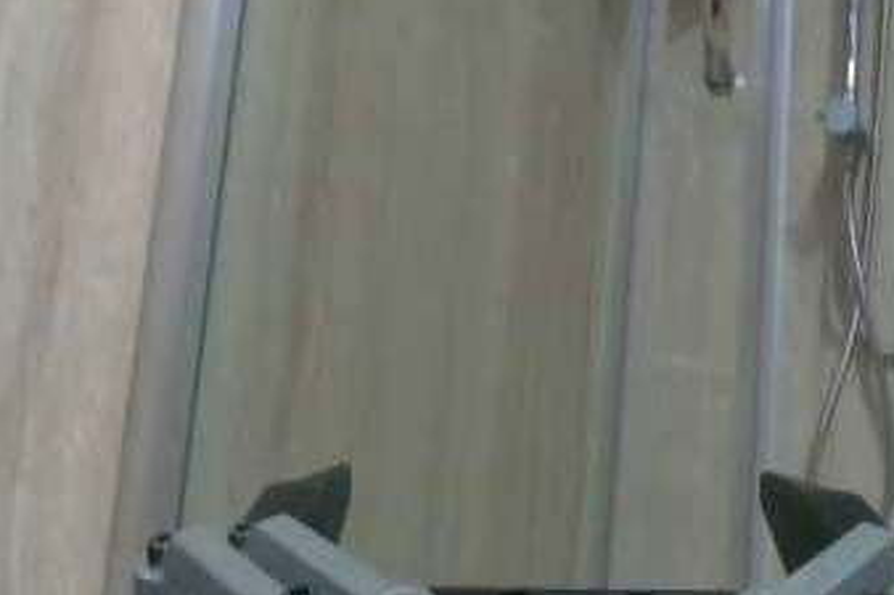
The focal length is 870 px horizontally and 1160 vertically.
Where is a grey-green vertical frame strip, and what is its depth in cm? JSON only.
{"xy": [212, 19], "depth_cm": 68.6}
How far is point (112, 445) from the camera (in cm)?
64.3
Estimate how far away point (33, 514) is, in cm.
59.3
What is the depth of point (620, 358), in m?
0.50
